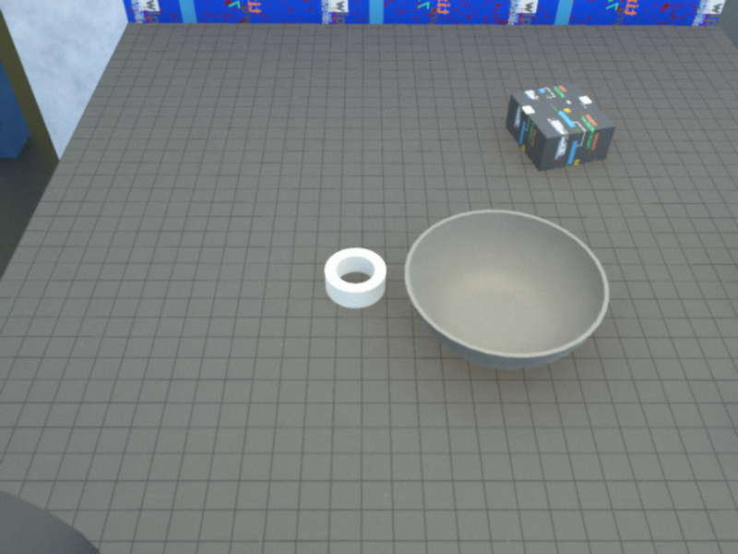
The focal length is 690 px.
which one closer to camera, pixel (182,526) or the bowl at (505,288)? pixel (182,526)
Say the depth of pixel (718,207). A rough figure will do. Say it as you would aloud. six hundred forty millimetres
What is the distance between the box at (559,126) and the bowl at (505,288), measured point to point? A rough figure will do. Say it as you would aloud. one hundred ninety-two millimetres
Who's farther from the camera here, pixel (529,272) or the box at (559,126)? the box at (559,126)
